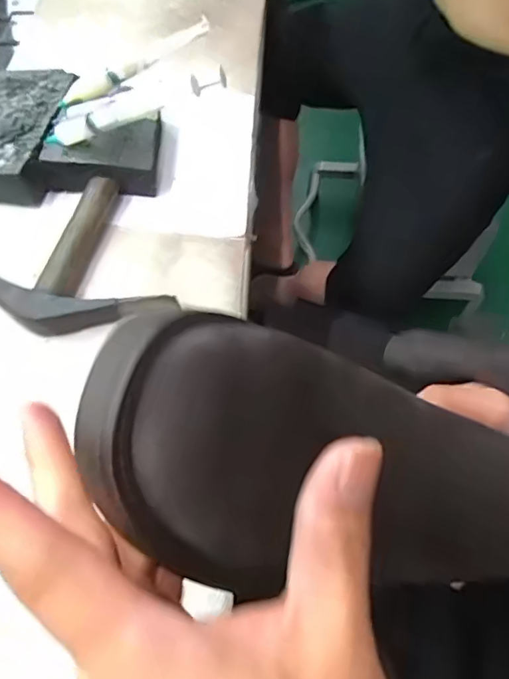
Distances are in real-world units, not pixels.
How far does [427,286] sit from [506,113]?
1.001 feet

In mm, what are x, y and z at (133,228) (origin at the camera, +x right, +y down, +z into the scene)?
(-96, -89, 394)

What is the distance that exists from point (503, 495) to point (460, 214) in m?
0.662

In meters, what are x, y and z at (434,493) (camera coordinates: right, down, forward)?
(0.068, 0.058, 0.192)

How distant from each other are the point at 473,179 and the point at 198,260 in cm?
50.6

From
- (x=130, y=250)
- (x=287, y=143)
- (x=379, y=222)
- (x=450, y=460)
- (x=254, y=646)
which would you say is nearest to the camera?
(x=254, y=646)

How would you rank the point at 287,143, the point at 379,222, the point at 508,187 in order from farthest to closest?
the point at 287,143
the point at 379,222
the point at 508,187

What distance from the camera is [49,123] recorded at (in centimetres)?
40.3

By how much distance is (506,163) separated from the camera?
0.675 m

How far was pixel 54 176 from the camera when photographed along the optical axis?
397 mm

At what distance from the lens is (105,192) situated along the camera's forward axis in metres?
0.387

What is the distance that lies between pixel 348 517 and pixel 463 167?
0.670m

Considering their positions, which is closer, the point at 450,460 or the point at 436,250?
the point at 450,460

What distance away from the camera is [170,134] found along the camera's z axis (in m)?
0.448

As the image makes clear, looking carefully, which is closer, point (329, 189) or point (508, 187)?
point (508, 187)

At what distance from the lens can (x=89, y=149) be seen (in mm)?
390

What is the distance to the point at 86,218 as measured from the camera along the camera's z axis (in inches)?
14.96

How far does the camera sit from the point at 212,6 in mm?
527

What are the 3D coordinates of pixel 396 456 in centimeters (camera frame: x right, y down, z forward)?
(5.4, 4.4, 19.3)

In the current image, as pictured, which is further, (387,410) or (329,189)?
(329,189)

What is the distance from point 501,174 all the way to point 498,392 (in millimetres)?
540

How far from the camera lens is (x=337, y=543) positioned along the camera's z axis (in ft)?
0.478
